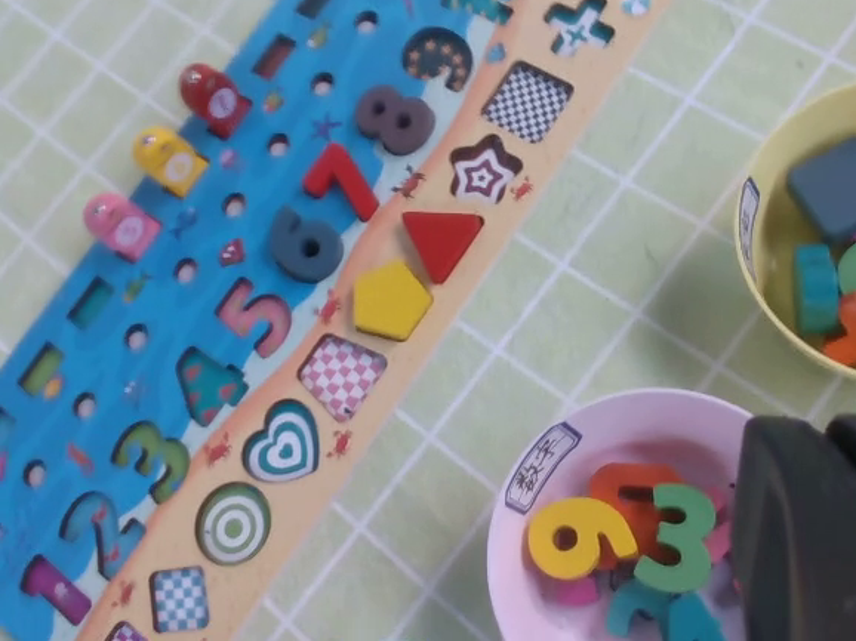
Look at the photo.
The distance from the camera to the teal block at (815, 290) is 33.7 centimetres.
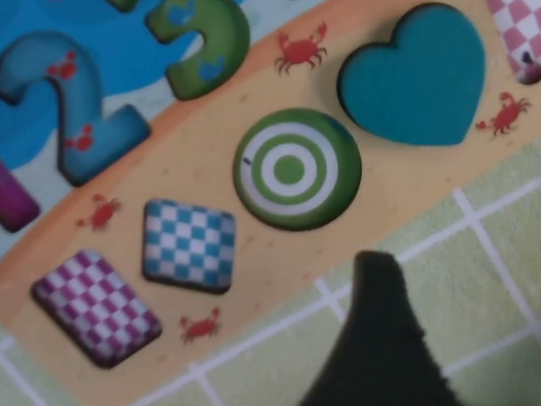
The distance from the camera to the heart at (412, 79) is 16.6 centimetres.
